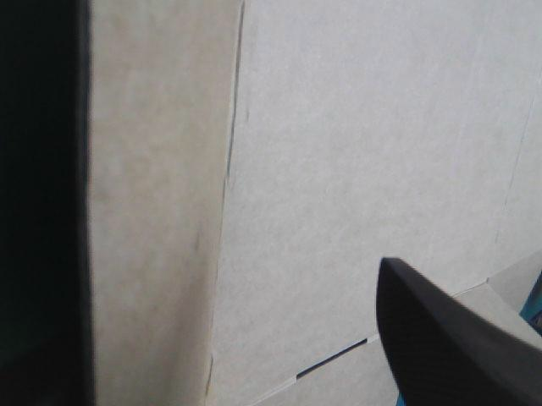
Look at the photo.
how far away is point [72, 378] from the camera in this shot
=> The estimated depth of point [72, 378] from the camera is 2.6 inches.
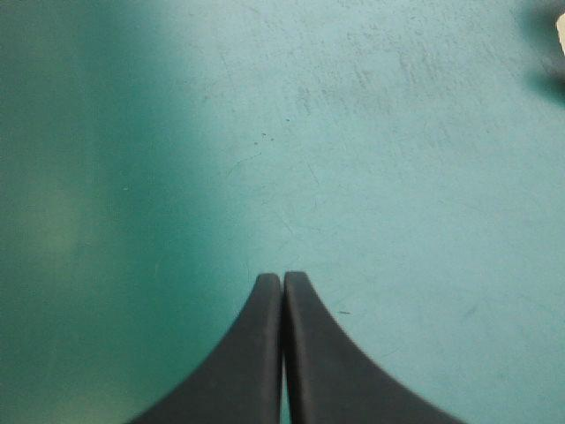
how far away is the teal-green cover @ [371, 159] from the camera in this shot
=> The estimated depth of the teal-green cover @ [371, 159] from the camera is 16.6 inches.
